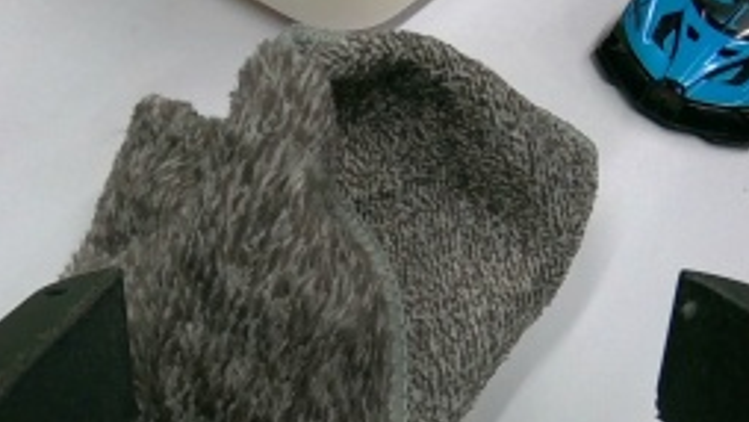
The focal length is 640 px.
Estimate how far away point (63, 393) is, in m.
0.074
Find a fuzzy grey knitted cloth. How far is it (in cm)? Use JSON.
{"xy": [337, 231], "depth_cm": 14.0}
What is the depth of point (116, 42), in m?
0.243
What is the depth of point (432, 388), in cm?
15.9
